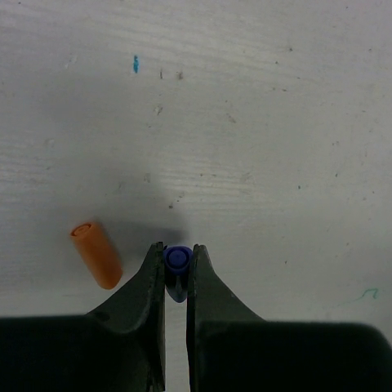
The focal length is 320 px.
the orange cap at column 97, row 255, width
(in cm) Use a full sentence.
Width-wise, the orange cap at column 97, row 255 comes in at 1.5 cm.
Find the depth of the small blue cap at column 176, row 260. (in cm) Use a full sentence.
The estimated depth of the small blue cap at column 176, row 260 from the camera is 12.5 cm.
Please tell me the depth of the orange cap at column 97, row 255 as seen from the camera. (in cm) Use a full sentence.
From the lens, the orange cap at column 97, row 255 is about 14.1 cm away.
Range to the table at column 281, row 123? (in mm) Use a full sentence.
The table at column 281, row 123 is at a depth of 154 mm.
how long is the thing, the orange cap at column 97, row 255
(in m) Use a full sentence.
The physical length of the orange cap at column 97, row 255 comes to roughly 0.033 m.
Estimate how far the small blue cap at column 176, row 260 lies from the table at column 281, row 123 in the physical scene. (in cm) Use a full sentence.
The Euclidean distance from the table at column 281, row 123 to the small blue cap at column 176, row 260 measures 8.3 cm.
